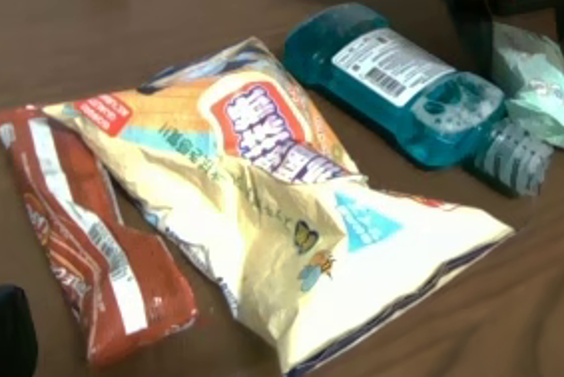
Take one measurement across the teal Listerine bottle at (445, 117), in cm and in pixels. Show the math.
Real size ~ 17.4 cm
Opposite edges: (297, 26), (543, 178)
Size in the image = sqrt((543 - 297)**2 + (178 - 26)**2) = 289 px
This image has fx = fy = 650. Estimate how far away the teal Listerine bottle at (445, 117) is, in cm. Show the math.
Depth = focal length * real size / size in the image = 650 * 17.4 / 289 = 39.1 cm
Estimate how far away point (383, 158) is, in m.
0.38
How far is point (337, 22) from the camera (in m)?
0.41
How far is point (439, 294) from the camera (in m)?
0.31
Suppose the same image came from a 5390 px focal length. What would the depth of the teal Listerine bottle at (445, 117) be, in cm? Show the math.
Depth = focal length * real size / size in the image = 5390 * 17.4 / 289 = 324.5 cm
